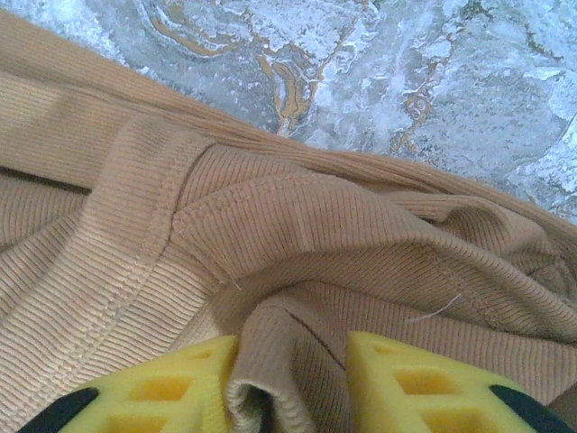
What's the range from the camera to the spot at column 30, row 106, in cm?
11 centimetres

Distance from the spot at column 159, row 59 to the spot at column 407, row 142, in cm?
10 centimetres

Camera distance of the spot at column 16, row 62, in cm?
13 centimetres

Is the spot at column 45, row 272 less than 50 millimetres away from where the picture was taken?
no

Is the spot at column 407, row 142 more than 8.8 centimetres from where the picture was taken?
yes

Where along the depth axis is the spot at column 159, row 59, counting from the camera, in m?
0.14 metres

